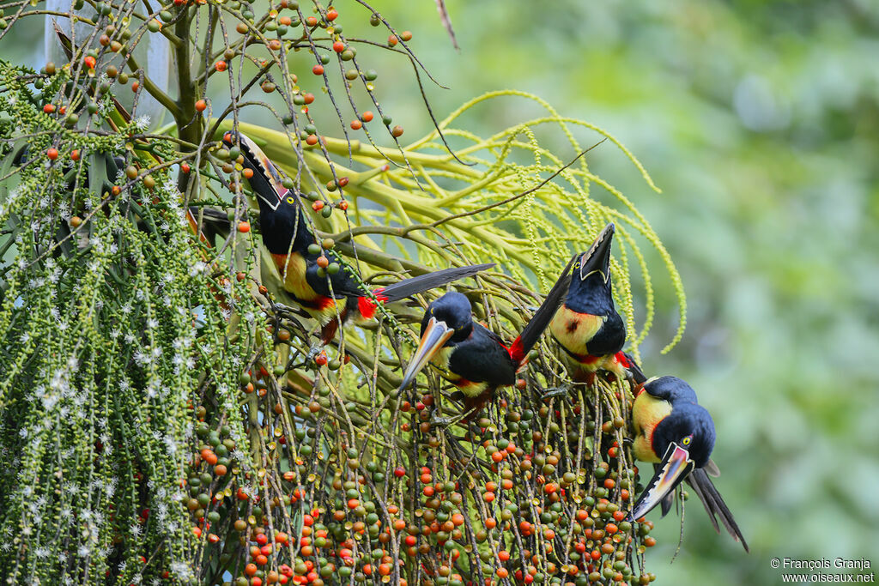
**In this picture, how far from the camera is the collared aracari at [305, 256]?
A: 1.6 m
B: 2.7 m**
A: 1.6 m

